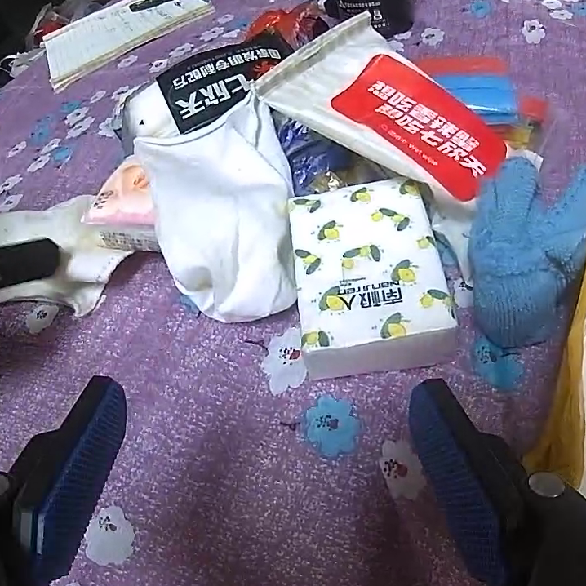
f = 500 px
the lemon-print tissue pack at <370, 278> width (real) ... 51mm
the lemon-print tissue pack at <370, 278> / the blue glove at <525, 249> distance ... 54mm
